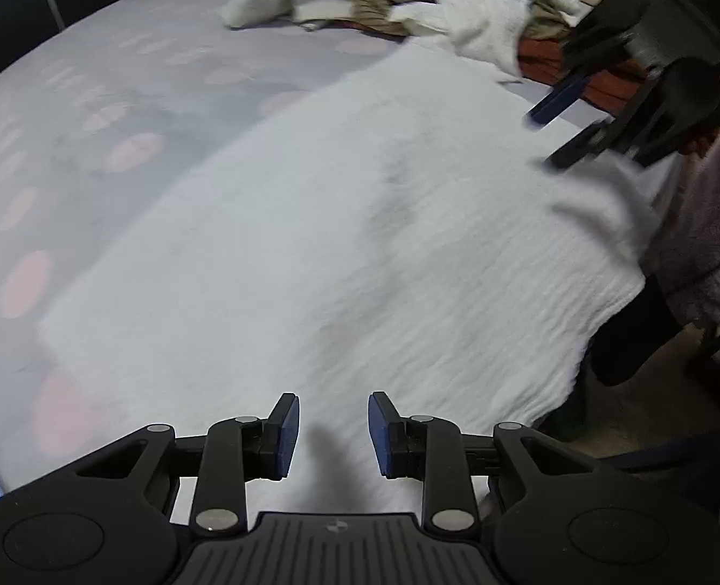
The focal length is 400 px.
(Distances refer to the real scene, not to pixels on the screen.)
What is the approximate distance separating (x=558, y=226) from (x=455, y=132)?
0.433 feet

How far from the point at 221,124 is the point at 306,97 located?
3.80 inches

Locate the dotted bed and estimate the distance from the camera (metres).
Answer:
(65, 125), 0.450 metres

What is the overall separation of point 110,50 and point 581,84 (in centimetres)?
88.6

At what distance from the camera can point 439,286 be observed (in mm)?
263

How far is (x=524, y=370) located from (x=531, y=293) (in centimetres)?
5.7

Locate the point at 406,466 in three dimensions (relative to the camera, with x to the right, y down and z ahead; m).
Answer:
(0.013, 0.048, 0.103)

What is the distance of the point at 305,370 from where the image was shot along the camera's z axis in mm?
235

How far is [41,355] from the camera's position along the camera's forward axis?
0.800ft

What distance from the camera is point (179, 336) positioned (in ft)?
0.818

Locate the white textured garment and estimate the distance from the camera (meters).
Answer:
[334, 249], 0.278 meters

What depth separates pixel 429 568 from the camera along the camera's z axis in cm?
4.9

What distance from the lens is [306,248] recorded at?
280mm

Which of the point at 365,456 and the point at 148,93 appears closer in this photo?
the point at 365,456

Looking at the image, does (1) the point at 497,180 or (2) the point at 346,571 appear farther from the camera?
(1) the point at 497,180

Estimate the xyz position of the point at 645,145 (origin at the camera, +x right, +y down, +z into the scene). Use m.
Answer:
(0.191, -0.099, 0.206)

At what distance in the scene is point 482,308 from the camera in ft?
0.839

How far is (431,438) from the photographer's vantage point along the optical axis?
0.313 ft

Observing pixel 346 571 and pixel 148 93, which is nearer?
pixel 346 571
